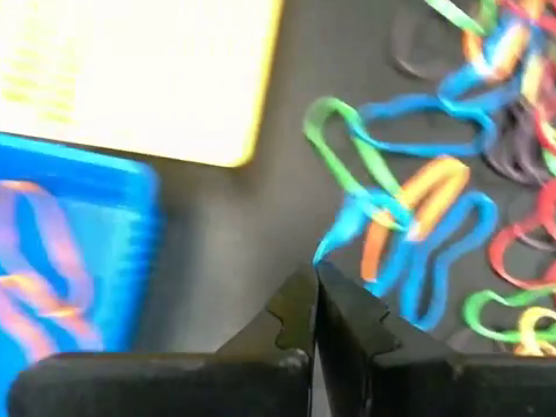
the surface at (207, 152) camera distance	20 centimeters
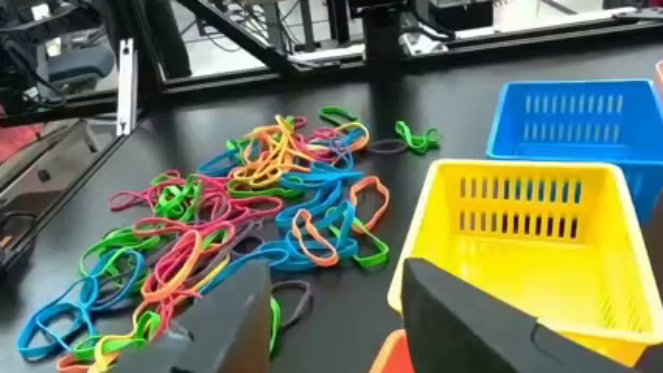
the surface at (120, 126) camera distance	65 centimeters
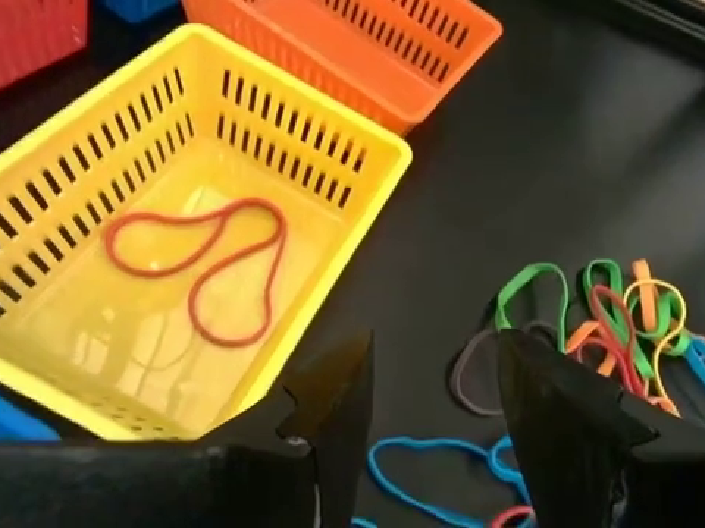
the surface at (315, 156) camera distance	23 centimeters
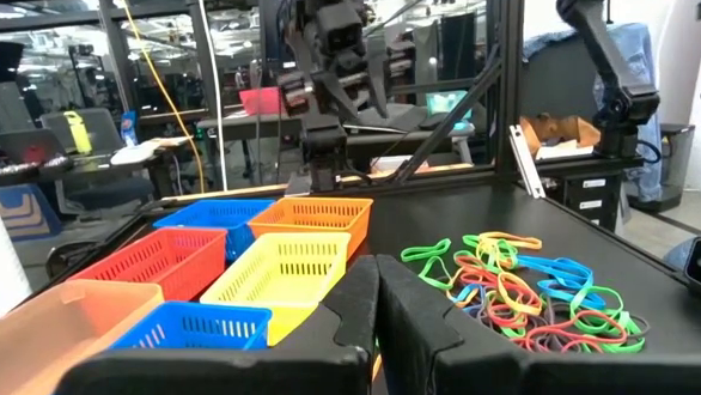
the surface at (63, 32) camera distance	324 centimeters
